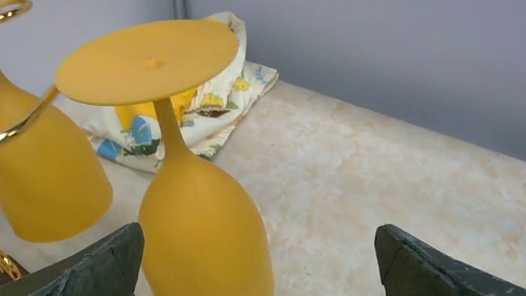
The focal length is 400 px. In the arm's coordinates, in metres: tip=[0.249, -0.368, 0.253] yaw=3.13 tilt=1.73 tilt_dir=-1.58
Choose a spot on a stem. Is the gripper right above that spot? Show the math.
Stem: pixel (172, 136)
Spot straight below the gripper: below the image
Gap right in the image ≈ -0.042 m
Gap up in the image ≈ 0.057 m
Image right, in the arm's axes = (cos(yaw), sin(yaw)) = (cos(3.13), sin(3.13)) = (-1.000, 0.012)
Image up, in the arm's axes = (-sin(yaw), cos(yaw)) = (-0.012, -1.000)
Move = gap right × image right + gap up × image up = -0.042 × (-1.000, 0.012) + 0.057 × (-0.012, -1.000) = (0.041, -0.058) m
New position = tip + move = (0.249, -0.368) + (0.041, -0.058) = (0.290, -0.426) m
Distance to move = √(0.041² + (-0.058)²) = 0.071 m
Lined up (within 0.02 m)? 0.071 ≥ 0.02, so no
